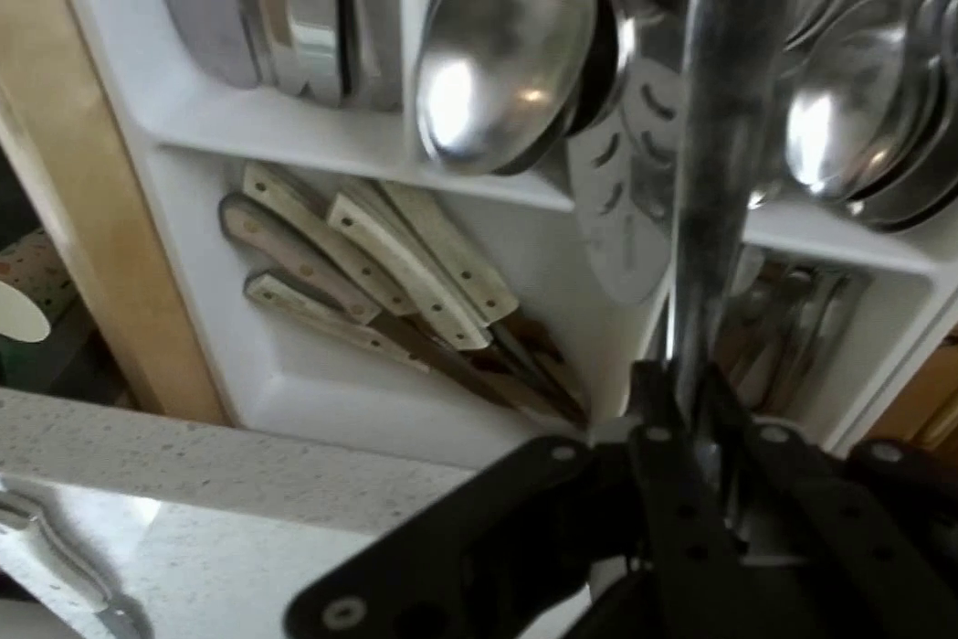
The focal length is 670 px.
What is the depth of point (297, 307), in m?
0.388
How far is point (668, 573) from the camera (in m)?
0.083
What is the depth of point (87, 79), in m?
0.265
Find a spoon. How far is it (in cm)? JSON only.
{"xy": [504, 47], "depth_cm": 23.6}
